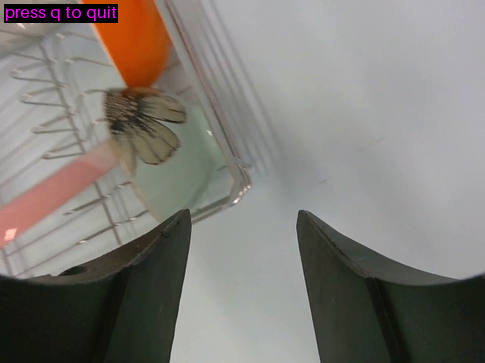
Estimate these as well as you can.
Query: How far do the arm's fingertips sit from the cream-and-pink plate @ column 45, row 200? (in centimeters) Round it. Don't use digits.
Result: Thirteen centimetres
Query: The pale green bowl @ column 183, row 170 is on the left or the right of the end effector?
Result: Left
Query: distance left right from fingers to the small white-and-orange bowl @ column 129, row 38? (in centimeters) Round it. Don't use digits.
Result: Left: eight centimetres
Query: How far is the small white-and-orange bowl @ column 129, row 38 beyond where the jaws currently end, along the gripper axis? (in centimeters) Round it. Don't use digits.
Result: Fourteen centimetres
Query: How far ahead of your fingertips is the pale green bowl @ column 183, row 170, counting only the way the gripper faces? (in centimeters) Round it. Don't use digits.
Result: Six centimetres
